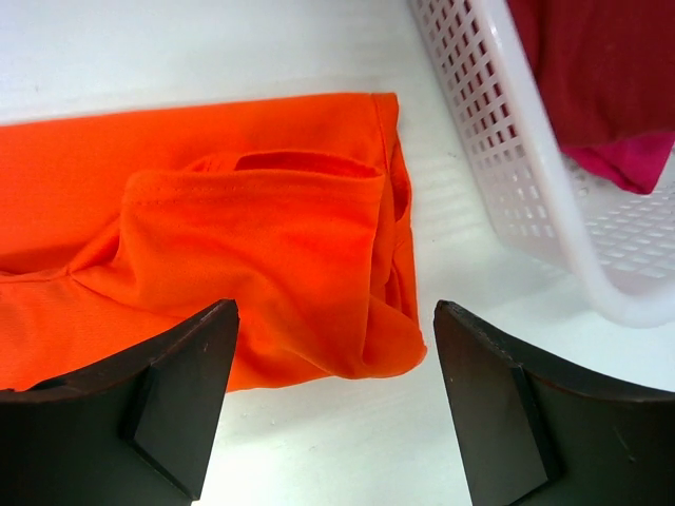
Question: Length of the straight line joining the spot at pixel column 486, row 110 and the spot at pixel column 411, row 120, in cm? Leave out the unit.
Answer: 6.1

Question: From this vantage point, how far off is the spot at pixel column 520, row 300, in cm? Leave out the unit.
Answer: 28.4

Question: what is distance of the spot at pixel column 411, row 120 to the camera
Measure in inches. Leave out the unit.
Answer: 10.6

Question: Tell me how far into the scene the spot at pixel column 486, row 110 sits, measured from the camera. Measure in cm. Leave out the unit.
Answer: 21.7

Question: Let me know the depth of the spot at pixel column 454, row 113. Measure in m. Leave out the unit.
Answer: 0.261

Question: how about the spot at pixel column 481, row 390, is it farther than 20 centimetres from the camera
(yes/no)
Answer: no

